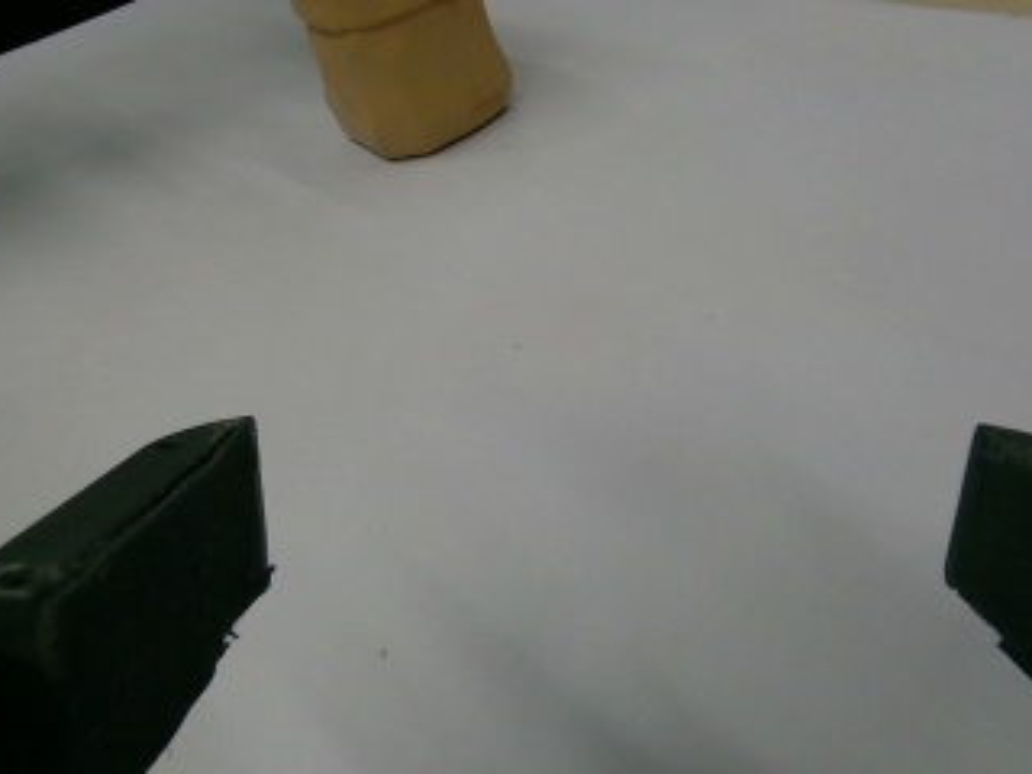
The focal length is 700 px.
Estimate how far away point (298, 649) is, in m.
0.17
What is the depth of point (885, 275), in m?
0.21
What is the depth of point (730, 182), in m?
0.26
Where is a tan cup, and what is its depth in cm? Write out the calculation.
Location: (407, 56)
Edge pixels: (324, 79), (511, 79)
Size in the image = 511 - 324 = 187 px
True size ~ 8.3 cm
Depth = focal length * true size / size in the image = 700 * 8.3 / 187 = 31.1 cm
